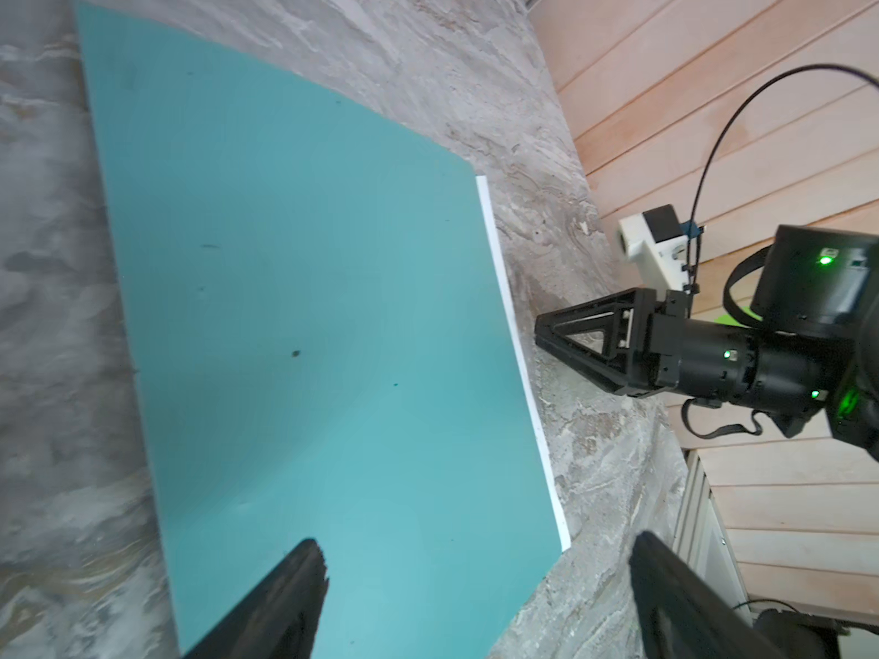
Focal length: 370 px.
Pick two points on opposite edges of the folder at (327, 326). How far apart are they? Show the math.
True size: about 23.3 cm
Edges: (133, 358), (504, 297)
Size in the image = sqrt((504 - 133)^2 + (358 - 297)^2) = 376 px
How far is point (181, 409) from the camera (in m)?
0.15
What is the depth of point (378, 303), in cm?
22.4
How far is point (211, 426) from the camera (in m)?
0.15
